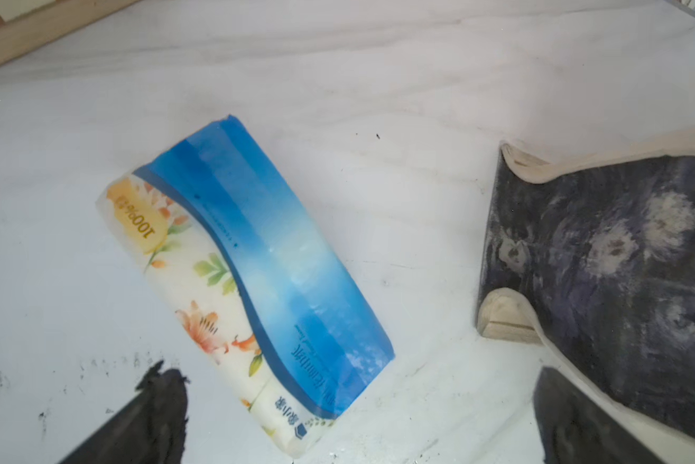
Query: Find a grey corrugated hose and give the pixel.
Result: I don't see any grey corrugated hose in this image.
